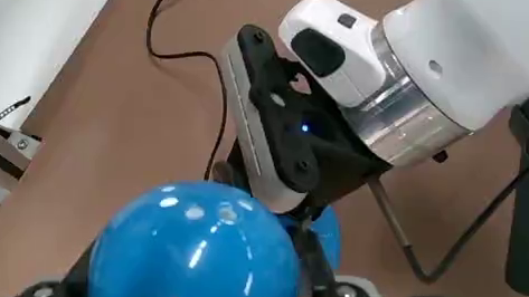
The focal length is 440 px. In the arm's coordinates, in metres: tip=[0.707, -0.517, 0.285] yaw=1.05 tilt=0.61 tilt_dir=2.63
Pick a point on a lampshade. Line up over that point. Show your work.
Lampshade: pixel (194, 272)
Spot straight below the gripper: (211, 245)
Error right in the image ~ 0.000 m
Error up in the image ~ -0.015 m
Image right, in the arm's axes = (cos(yaw), sin(yaw)) = (cos(1.05), sin(1.05)) = (0.498, 0.867)
Image up, in the arm's axes = (-sin(yaw), cos(yaw)) = (-0.867, 0.498)
Move = error right * image right + error up * image up = 0.000 * (0.498, 0.867) + (-0.015) * (-0.867, 0.498) = (0.013, -0.007) m
Target = tip + move = (0.707, -0.517) + (0.013, -0.007) = (0.720, -0.524) m
Distance to move = sqrt(0.013**2 + (-0.007)**2) = 0.015 m
Lined up already (within 0.02 m)? 0.015 < 0.02, so yes
